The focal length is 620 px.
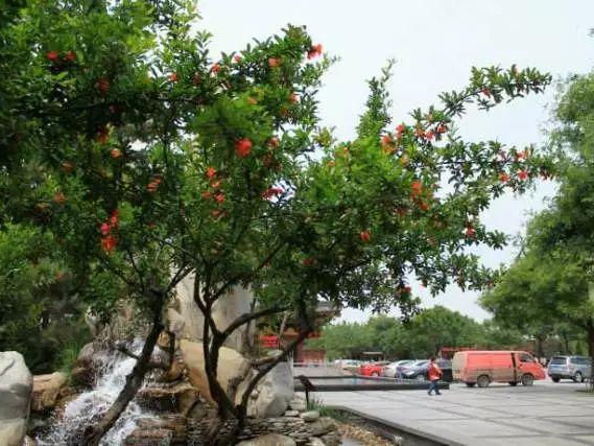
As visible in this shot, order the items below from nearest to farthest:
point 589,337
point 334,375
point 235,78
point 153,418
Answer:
point 235,78 → point 153,418 → point 589,337 → point 334,375

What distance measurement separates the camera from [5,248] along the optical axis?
8.80 meters

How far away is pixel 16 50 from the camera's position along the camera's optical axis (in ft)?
12.4

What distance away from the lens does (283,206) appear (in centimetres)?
601

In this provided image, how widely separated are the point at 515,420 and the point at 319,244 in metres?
11.5

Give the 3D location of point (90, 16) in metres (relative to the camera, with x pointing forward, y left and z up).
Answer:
(3.78, 1.27, 1.27)

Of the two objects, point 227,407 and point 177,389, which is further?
point 177,389

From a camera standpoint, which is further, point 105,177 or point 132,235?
point 132,235

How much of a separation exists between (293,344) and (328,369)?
117 ft

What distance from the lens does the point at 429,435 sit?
1062 centimetres

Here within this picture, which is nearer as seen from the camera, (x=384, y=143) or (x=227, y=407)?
(x=384, y=143)

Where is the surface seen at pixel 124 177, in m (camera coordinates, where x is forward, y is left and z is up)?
(4.90, 1.37, 0.37)

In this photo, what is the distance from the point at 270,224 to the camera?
633cm

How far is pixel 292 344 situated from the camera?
781 centimetres

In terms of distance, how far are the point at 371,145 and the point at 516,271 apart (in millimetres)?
22392

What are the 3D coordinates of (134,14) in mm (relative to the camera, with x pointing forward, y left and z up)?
(3972, 1052, 1349)

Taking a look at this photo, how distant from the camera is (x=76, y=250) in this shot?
6362 millimetres

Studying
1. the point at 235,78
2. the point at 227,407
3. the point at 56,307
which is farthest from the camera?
the point at 56,307

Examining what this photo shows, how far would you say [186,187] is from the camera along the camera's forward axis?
6392 mm

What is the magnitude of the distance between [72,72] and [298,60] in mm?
1967

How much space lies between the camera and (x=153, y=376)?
1162 cm

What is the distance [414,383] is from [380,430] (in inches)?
622

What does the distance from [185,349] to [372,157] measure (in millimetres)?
8052
